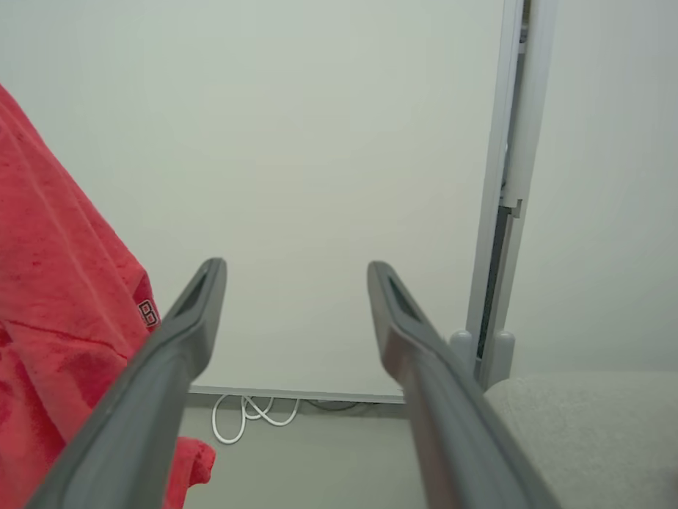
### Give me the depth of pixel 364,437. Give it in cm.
77.4 cm

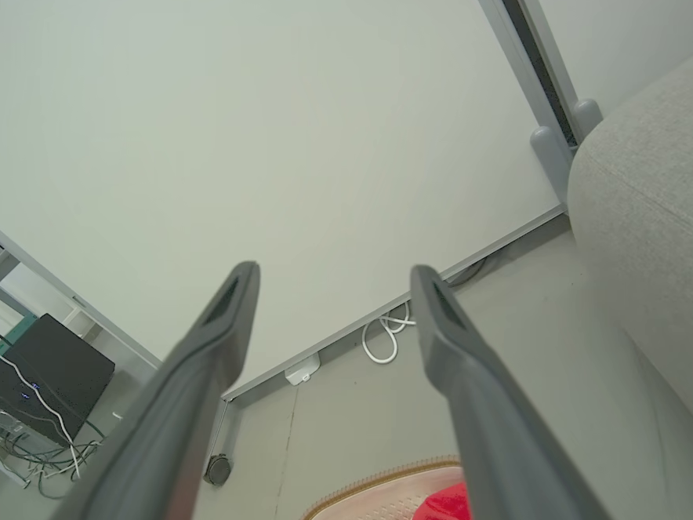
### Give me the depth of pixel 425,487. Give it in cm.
46.0 cm

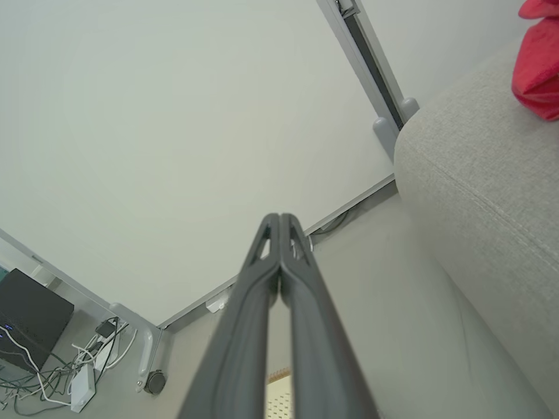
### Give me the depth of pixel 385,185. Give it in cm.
79.8 cm

